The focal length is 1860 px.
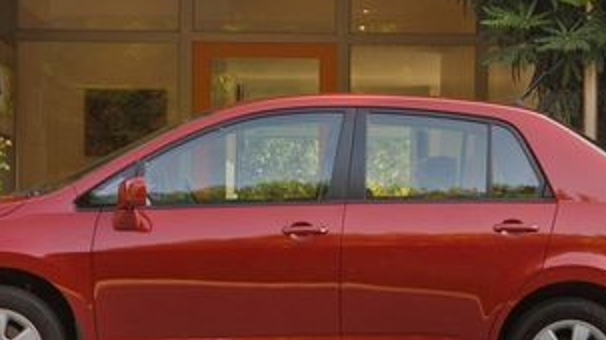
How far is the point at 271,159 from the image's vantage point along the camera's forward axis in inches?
377

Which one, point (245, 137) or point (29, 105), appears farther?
point (29, 105)

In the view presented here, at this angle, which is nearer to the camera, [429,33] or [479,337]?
[479,337]

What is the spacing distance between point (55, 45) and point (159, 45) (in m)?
0.91

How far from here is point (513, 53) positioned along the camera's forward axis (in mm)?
13237

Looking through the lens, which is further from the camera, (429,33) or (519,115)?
(429,33)

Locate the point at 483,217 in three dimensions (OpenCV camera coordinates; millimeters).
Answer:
(910, 238, 9396)

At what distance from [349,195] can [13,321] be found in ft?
5.91

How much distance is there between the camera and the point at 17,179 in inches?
646

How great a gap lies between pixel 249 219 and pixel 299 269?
36 centimetres

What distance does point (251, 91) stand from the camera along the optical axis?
1641 cm

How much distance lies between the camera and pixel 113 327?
9328 mm

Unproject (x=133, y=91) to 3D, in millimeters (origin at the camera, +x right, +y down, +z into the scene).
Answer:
(-1494, -695, 16414)

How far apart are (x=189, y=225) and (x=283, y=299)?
60 cm

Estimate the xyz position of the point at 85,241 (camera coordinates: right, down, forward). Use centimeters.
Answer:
(-109, 36, 933)

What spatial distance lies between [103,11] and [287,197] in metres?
7.28

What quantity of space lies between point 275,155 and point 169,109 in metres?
6.92

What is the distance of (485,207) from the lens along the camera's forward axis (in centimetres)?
944

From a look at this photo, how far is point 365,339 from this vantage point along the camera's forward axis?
9.34 metres

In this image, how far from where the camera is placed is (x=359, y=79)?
16406mm

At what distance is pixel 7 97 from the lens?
15.7m
